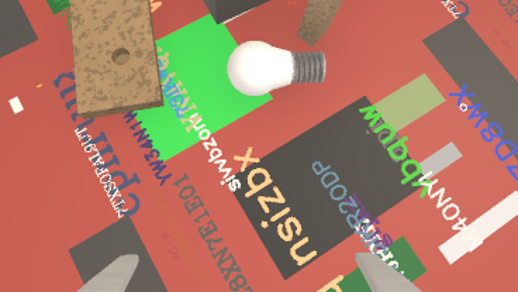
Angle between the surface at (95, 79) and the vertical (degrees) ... 90
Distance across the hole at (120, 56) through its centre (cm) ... 1.0
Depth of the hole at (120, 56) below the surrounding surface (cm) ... 0.7
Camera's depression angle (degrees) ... 77
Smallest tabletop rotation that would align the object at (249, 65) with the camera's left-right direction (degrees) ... 3
